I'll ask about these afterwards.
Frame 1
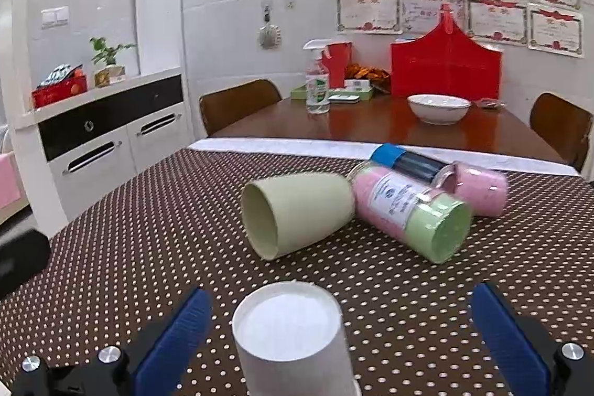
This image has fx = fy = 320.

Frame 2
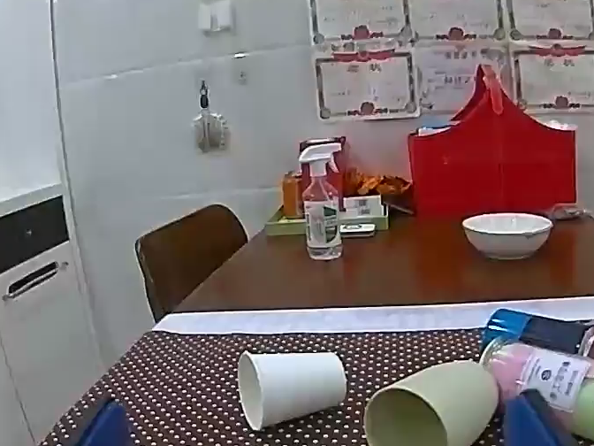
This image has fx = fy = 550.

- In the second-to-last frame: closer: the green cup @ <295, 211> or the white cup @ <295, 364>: white cup
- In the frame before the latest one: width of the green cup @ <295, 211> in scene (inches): 2.8
